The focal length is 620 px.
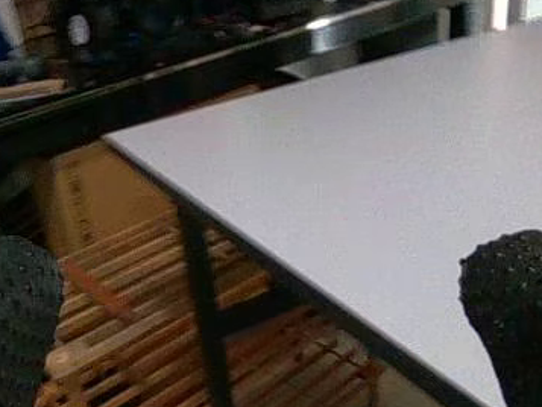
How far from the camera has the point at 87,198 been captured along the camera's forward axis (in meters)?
0.902

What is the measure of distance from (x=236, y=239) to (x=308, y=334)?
26.57 inches

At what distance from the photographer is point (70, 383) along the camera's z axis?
679 mm

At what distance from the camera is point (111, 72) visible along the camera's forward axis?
3.027 ft

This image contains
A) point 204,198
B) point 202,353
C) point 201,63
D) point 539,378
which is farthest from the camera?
point 201,63

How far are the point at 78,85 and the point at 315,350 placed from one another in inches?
23.66

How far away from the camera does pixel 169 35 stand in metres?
1.091

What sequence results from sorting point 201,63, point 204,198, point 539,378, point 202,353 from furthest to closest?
point 201,63
point 202,353
point 204,198
point 539,378

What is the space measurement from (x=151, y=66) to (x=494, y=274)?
0.897 metres

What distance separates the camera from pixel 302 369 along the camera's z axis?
42.64 inches

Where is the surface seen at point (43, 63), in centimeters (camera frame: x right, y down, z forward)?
(-34.3, -21.2, 90.7)

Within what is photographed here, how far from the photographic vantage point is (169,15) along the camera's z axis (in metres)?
1.133

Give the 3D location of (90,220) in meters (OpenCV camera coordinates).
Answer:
(-0.274, 0.026, 0.916)

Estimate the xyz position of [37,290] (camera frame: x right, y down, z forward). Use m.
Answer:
(-0.034, 0.013, 0.087)

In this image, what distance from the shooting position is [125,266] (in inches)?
33.44

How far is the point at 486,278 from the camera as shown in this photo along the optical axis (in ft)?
0.327

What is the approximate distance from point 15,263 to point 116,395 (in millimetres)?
753

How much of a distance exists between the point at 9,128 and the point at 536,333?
0.801 meters

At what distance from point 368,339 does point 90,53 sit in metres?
0.802

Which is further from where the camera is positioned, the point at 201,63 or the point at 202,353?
the point at 201,63

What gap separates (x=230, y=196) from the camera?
0.453 meters
